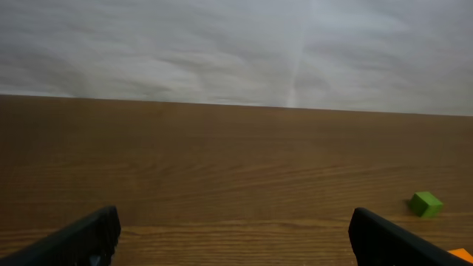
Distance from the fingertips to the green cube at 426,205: 389mm.
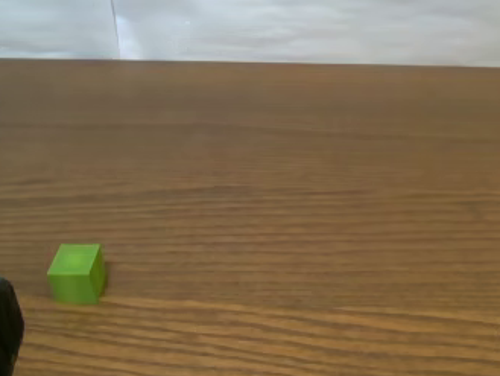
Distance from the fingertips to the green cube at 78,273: 240mm.
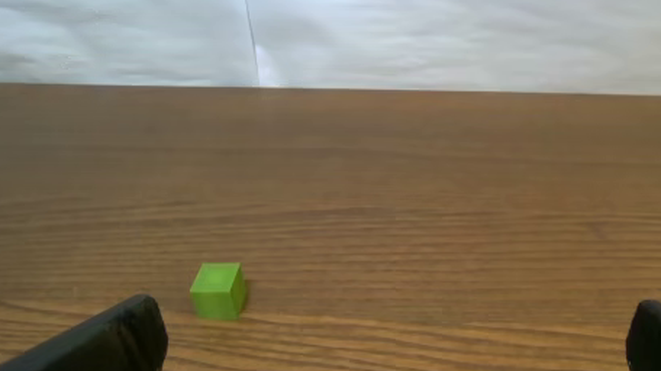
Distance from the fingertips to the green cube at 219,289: 240mm.
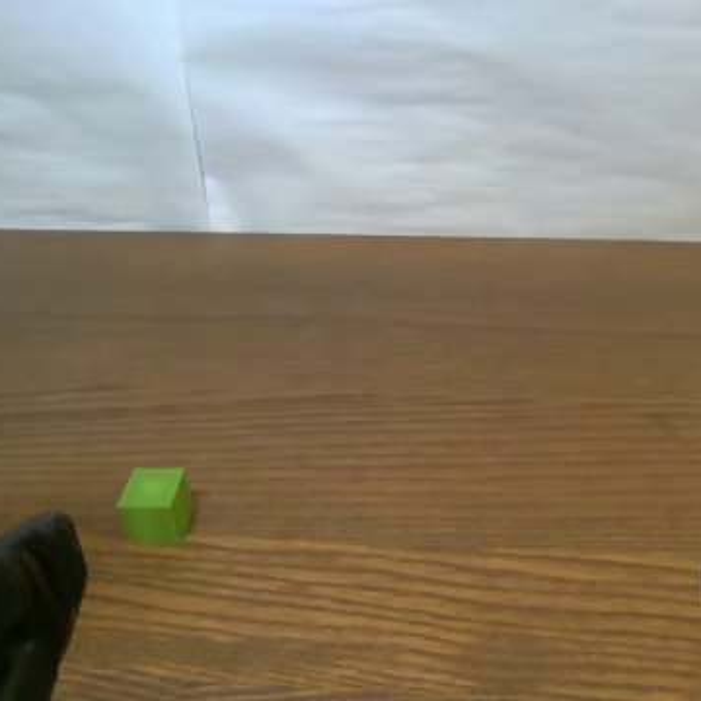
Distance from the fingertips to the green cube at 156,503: 240mm.
